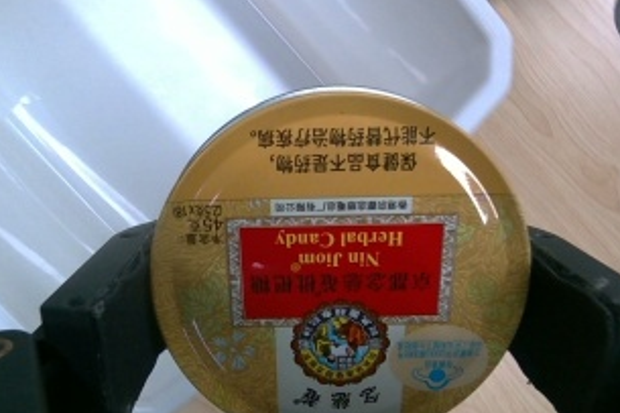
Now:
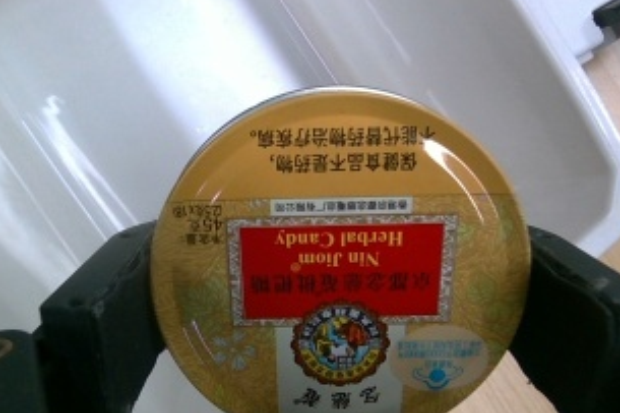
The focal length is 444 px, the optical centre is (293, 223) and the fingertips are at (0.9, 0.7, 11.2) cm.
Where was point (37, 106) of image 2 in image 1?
[15, 102]
